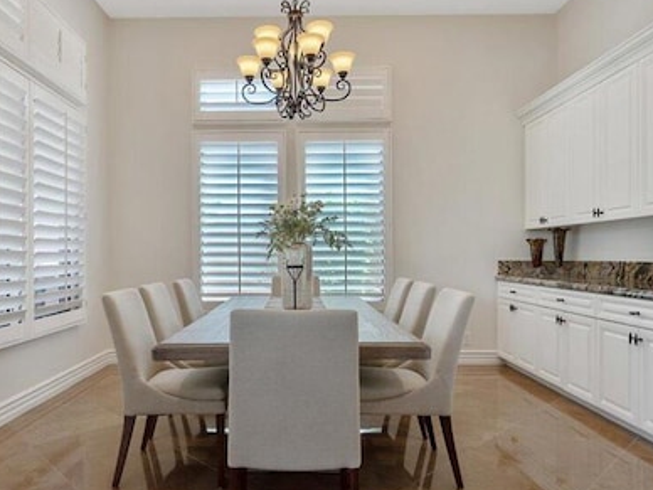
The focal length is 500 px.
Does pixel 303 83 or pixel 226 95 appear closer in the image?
pixel 303 83

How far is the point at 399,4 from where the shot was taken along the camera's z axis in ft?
16.5

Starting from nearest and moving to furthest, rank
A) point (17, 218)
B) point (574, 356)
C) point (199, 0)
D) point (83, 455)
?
point (83, 455)
point (17, 218)
point (574, 356)
point (199, 0)

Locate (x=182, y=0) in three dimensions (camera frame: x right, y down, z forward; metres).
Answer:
(-1.41, -2.36, 4.79)

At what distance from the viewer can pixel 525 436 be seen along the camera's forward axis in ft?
10.7

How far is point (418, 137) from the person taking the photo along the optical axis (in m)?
5.25

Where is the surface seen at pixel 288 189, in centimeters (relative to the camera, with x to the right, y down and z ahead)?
(-40, -57, 511)

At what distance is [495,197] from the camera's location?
5282mm

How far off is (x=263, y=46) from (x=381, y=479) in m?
2.51

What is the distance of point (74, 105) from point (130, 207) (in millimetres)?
1192

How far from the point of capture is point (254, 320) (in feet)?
5.90

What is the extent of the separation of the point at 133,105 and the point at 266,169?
157cm

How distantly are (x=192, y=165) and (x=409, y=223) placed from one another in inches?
91.0

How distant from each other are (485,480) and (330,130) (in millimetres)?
3533

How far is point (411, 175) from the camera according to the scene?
5.23m

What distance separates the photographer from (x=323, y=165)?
16.7 ft

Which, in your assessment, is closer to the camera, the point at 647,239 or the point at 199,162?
the point at 647,239

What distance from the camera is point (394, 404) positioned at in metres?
2.48

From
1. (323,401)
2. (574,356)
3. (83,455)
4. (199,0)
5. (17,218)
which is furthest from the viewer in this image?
(199,0)

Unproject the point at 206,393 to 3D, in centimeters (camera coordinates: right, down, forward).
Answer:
(-60, 74, 243)

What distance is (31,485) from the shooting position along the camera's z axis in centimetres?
240

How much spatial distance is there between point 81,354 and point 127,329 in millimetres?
2428
